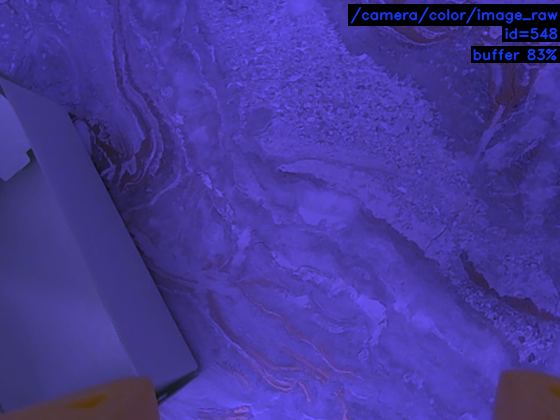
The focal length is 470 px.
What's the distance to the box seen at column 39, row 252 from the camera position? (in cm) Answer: Estimated at 23.8cm.
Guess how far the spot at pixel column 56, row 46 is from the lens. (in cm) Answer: Roughly 25.6cm from the viewpoint.
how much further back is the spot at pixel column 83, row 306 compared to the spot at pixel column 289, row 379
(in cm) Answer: The spot at pixel column 83, row 306 sits 3.9cm further back.
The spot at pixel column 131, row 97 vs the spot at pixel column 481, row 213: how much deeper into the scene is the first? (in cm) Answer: The spot at pixel column 131, row 97 is farther by 6.6cm.
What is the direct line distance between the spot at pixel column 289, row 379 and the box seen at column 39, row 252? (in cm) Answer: Just about 13.8cm.
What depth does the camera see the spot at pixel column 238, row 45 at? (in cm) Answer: Roughly 21.7cm from the viewpoint.
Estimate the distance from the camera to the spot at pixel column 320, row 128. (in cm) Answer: Somewhere near 19.6cm.
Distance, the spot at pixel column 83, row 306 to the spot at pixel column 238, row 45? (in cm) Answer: Roughly 13.9cm in a straight line.
